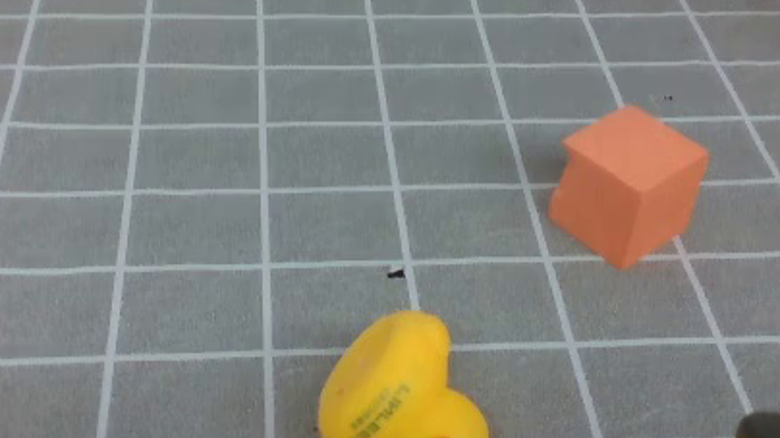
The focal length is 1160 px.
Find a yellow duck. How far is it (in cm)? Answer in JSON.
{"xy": [389, 408], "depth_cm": 32.2}
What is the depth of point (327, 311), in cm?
40.0
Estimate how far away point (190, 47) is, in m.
0.524
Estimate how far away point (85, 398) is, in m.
0.366
